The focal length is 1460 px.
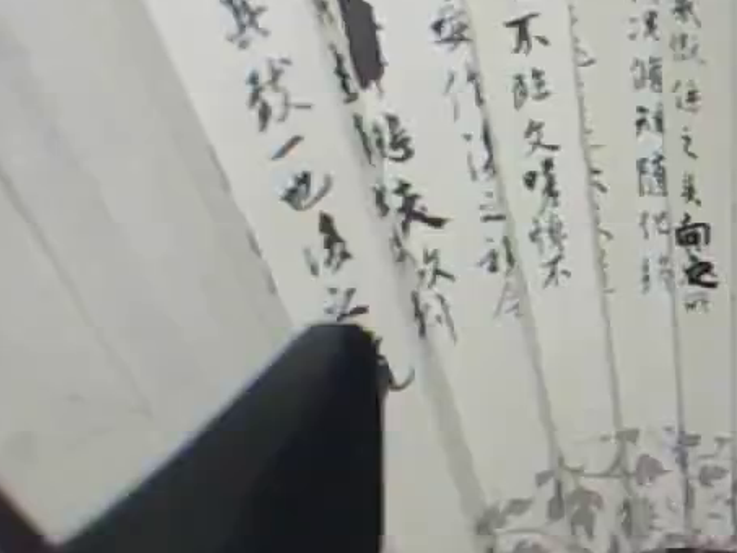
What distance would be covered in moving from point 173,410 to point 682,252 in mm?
152

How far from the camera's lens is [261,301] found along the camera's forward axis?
0.645 feet

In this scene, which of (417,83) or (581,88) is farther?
(581,88)

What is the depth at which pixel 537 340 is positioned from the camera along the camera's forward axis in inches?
9.97

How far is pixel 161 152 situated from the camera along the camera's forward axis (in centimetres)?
18.5

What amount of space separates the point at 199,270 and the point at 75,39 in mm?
32

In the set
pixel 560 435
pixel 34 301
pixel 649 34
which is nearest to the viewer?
pixel 34 301

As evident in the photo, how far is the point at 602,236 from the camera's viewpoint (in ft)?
0.908

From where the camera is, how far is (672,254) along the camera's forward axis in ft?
0.991

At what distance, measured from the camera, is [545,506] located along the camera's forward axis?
249mm

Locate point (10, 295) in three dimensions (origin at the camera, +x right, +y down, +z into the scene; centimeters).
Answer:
(-3.7, 0.1, 16.5)

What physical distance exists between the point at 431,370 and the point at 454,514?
22 mm

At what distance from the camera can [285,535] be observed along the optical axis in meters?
0.094

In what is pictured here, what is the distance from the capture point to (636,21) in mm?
301

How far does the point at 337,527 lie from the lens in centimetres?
10.7

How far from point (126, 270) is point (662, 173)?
0.503 feet

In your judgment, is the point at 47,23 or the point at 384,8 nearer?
the point at 47,23

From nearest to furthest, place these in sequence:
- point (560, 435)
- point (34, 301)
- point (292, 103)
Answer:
point (34, 301)
point (292, 103)
point (560, 435)

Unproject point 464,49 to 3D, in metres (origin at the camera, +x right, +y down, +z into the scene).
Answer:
(0.015, -0.037, 0.243)

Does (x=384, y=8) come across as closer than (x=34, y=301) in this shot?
No

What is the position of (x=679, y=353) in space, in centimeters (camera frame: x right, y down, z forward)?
(6.3, 1.6, 29.9)

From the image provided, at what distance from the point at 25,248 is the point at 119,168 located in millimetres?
17

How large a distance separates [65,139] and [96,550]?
0.304 feet
